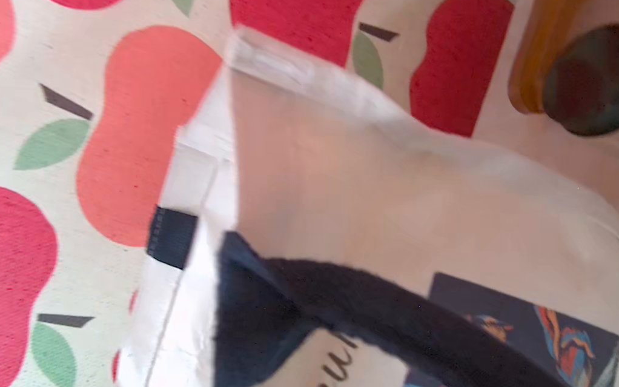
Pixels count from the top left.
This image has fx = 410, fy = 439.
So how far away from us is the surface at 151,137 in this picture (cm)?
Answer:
36.8 cm
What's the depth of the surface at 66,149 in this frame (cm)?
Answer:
34.3 cm
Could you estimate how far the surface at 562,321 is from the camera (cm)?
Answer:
20.9 cm
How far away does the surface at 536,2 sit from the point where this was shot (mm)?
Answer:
336 mm
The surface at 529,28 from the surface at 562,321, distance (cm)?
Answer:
22.4 cm
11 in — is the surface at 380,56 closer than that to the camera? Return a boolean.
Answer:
false
